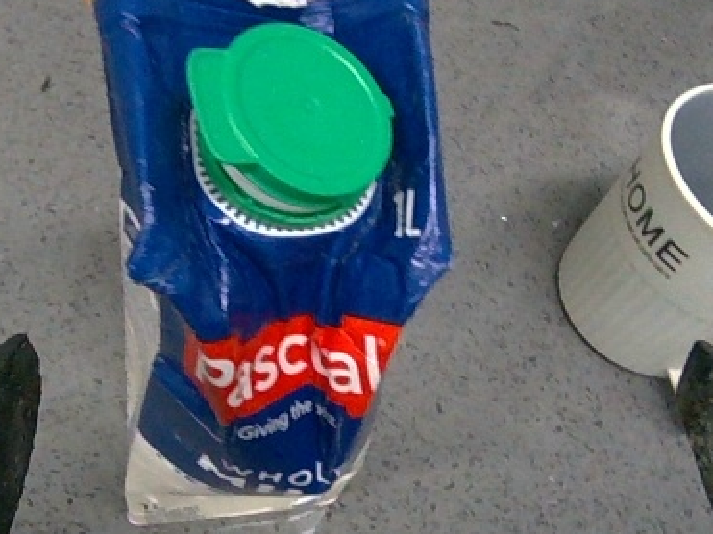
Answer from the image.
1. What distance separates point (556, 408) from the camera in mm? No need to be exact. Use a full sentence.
In this image, the depth of point (556, 408) is roughly 319 millimetres.
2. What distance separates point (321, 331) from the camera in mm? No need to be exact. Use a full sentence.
In this image, the depth of point (321, 331) is roughly 134 millimetres.
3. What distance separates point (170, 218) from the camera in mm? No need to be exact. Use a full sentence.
In this image, the depth of point (170, 218) is roughly 113 millimetres.
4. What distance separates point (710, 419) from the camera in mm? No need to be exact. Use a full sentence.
In this image, the depth of point (710, 419) is roughly 101 millimetres.
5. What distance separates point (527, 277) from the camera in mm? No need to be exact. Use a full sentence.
In this image, the depth of point (527, 277) is roughly 349 millimetres.
